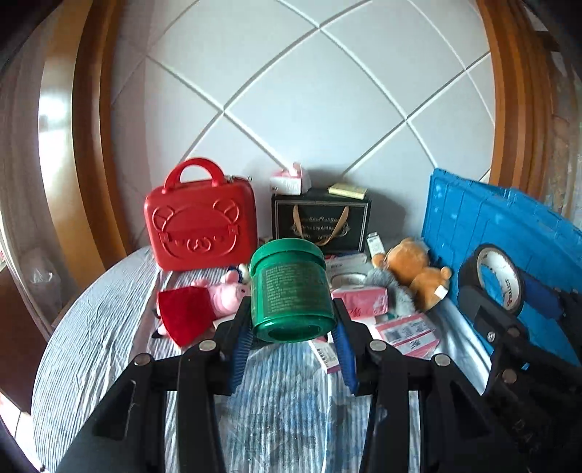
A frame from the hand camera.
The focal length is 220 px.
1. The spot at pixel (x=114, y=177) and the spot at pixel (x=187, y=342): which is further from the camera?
the spot at pixel (x=114, y=177)
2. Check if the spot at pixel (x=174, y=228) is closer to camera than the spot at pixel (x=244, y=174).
yes
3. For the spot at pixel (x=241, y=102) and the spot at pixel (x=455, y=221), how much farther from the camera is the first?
183 millimeters
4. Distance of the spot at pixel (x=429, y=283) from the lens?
412 millimeters
